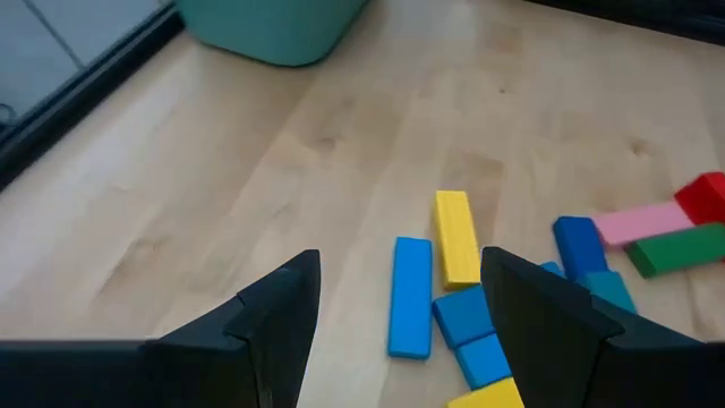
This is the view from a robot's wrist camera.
[request] Which appears later when sweeping across the photo from left to right, the red block seen at (700, 196) or the yellow bar seen at (454, 220)?
[reply] the red block
[request] If a marble started at the green bar seen at (668, 253) and rolled straight toward the left edge of the photo, would it cross the photo's centre line?
[reply] yes
[request] Which side of the green bar seen at (668, 253) needs a block so the yellow bar seen at (454, 220) can't slide sideways into it, right or left, from the camera's view?
[reply] left
